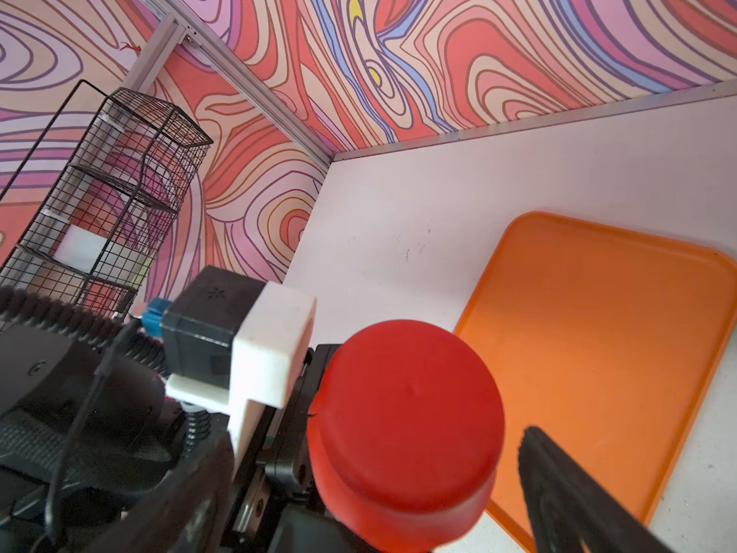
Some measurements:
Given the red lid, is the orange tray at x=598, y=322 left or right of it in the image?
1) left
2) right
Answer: 2)
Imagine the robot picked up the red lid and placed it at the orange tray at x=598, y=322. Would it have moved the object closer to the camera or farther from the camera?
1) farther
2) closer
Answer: 1)
